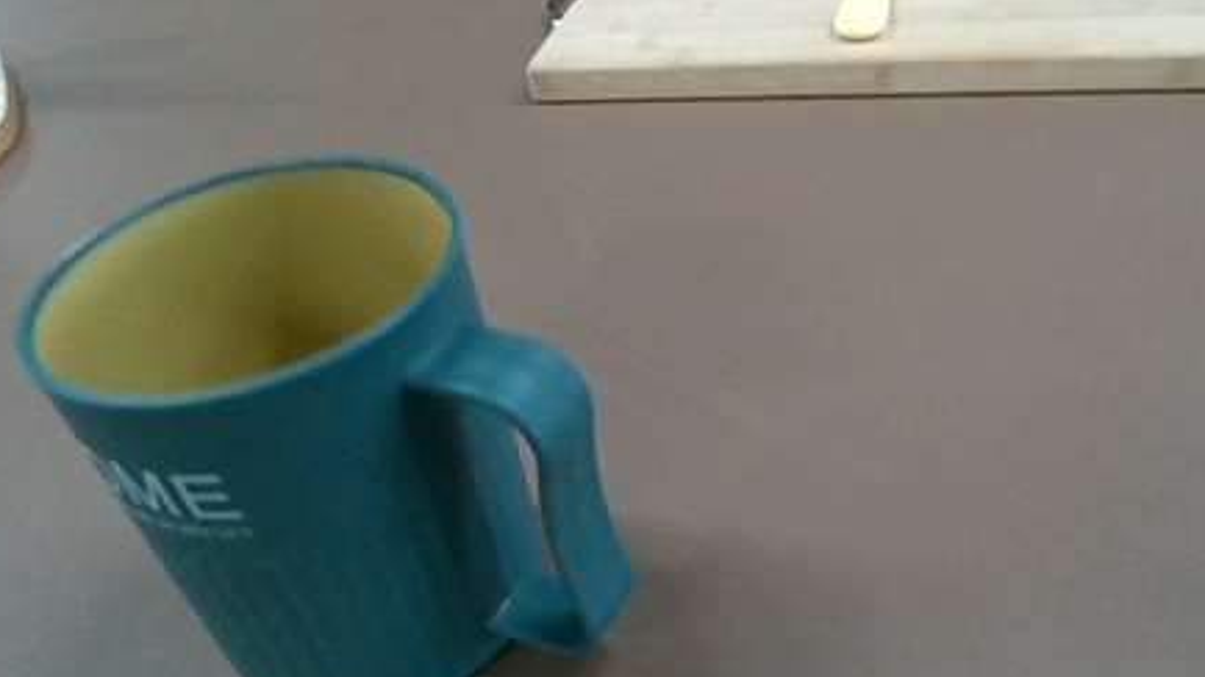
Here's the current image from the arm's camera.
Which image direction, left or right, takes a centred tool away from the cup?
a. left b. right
b
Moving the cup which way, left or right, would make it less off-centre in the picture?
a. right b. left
a
